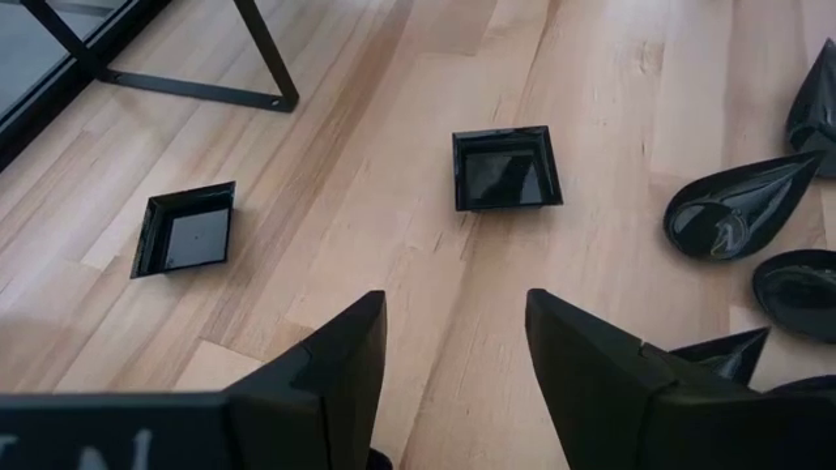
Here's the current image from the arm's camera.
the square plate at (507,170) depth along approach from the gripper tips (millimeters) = 176
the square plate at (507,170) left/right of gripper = right
